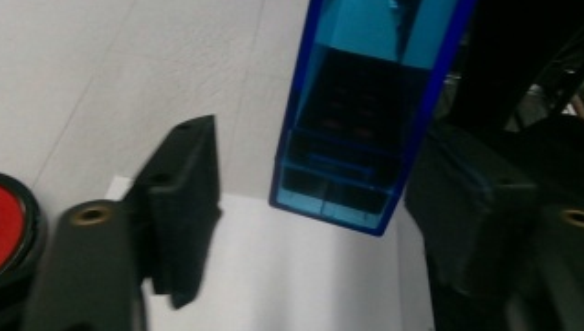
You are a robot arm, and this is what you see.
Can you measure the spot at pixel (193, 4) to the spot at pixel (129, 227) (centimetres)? Straight line: 26.8cm.
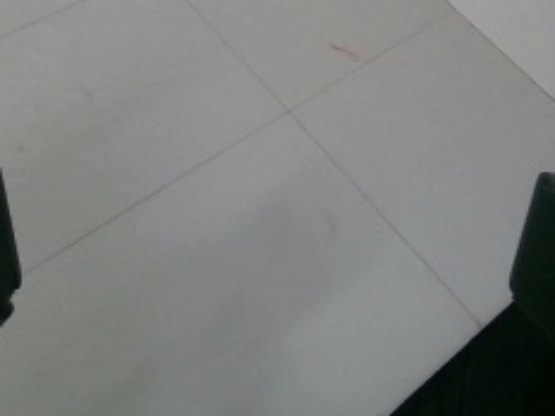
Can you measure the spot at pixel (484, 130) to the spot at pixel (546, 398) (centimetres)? Straight line: 10.6cm.
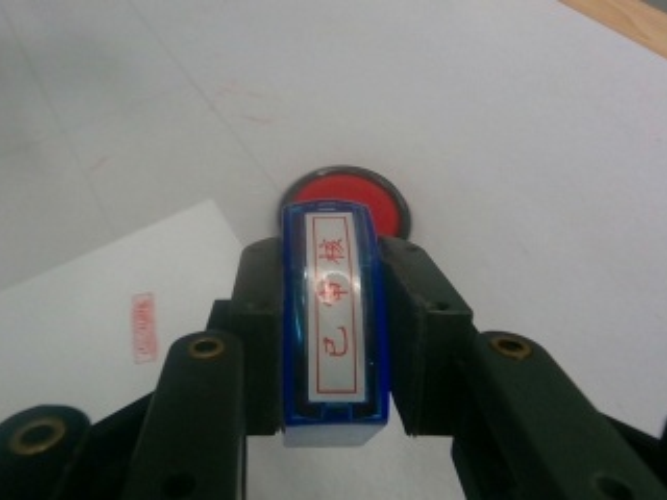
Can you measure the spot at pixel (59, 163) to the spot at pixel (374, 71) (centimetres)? Straight line: 21.8cm.
